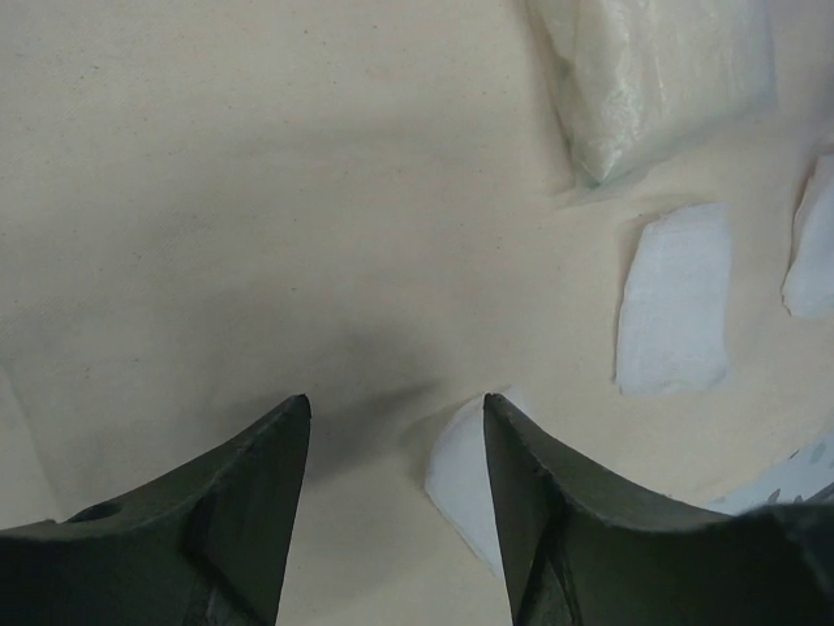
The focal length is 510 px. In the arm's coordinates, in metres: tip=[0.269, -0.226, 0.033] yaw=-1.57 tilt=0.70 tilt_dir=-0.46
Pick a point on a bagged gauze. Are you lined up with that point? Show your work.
Bagged gauze: pixel (647, 72)
Where the gripper would land if lowered vertically: (380, 381)
Offset right in the picture ≈ 0.076 m
Offset up in the picture ≈ 0.095 m
Picture right, in the arm's axes = (cos(yaw), sin(yaw)) = (cos(-1.57), sin(-1.57)) = (0.001, -1.000)
Picture up, in the arm's axes = (-sin(yaw), cos(yaw)) = (1.000, 0.001)
Move = offset right × picture right + offset up × picture up = 0.076 × (0.001, -1.000) + 0.095 × (1.000, 0.001) = (0.095, -0.076) m
New position = tip + move = (0.269, -0.226) + (0.095, -0.076) = (0.364, -0.302) m
Distance to move = √(0.095² + (-0.076)²) = 0.122 m
Lined up (within 0.02 m)? 0.122 ≥ 0.02, so no
